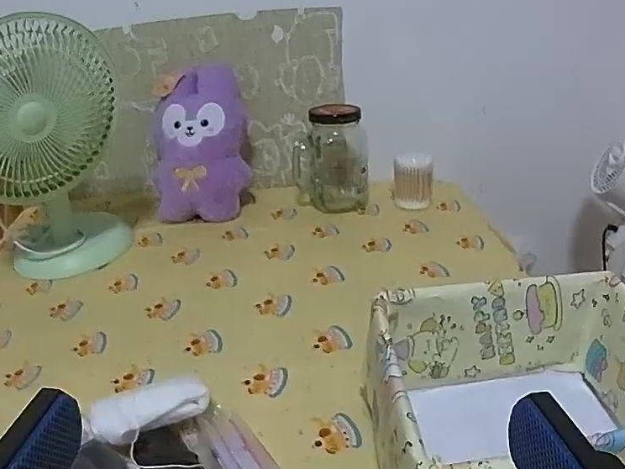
Input: Please work out how wide the purple plush bunny is.
a) 12.3 centimeters
b) 57.4 centimeters
c) 26.6 centimeters
Output: a) 12.3 centimeters
Input: Which one is deeper in the image, the patterned storage box or the purple plush bunny?
a) the patterned storage box
b) the purple plush bunny
Output: b) the purple plush bunny
Input: Could you tell me how far apart the green desk fan at (25, 98) and the purple plush bunny at (202, 175) really are?
a) 10.0 centimeters
b) 28.0 centimeters
c) 46.8 centimeters
d) 16.7 centimeters
Output: b) 28.0 centimeters
